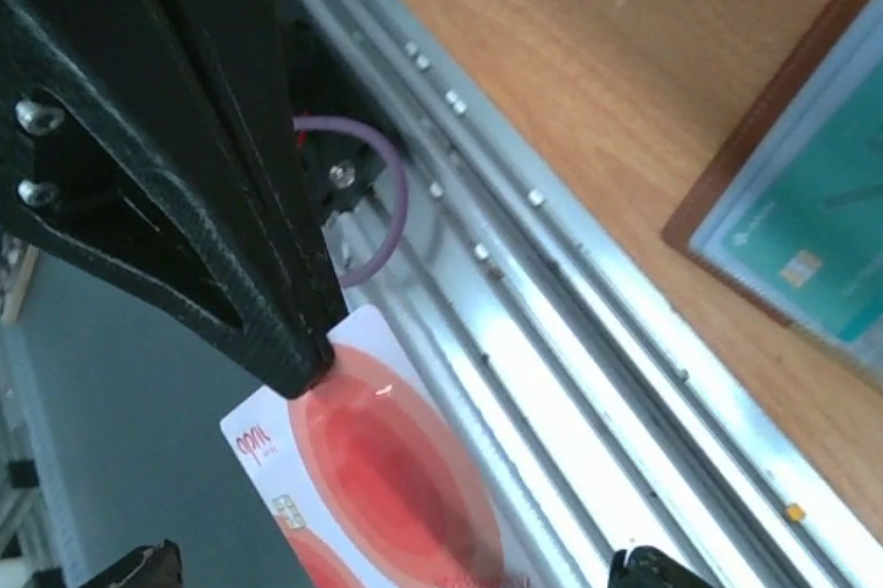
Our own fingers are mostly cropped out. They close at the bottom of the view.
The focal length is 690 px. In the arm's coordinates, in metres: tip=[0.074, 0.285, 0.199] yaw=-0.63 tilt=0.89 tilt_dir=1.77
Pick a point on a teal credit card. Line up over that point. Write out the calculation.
Teal credit card: at (855, 225)
Spot straight below the gripper: (520, 546)
Offset right in the image: about 0.030 m
Offset up in the image: about 0.079 m
Image right, in the arm's axes = (cos(yaw), sin(yaw)) = (cos(-0.63), sin(-0.63)) = (0.808, -0.589)
Image up, in the arm's axes = (-sin(yaw), cos(yaw)) = (0.589, 0.808)
Move = offset right * image right + offset up * image up = 0.030 * (0.808, -0.589) + 0.079 * (0.589, 0.808) = (0.071, 0.046) m
Goal = tip + move = (0.074, 0.285) + (0.071, 0.046) = (0.145, 0.331) m
Distance to move = sqrt(0.071^2 + 0.046^2) = 0.085 m
Already lined up (within 0.02 m)? 0.085 >= 0.02, so no
